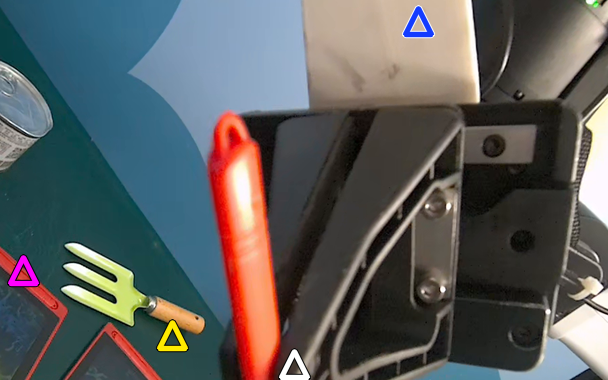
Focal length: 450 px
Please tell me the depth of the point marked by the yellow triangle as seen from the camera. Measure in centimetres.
53.0 cm
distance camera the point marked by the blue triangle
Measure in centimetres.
11.8 cm
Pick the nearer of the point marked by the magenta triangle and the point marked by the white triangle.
the point marked by the white triangle
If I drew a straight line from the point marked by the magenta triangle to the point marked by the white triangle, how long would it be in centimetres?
40.8 cm
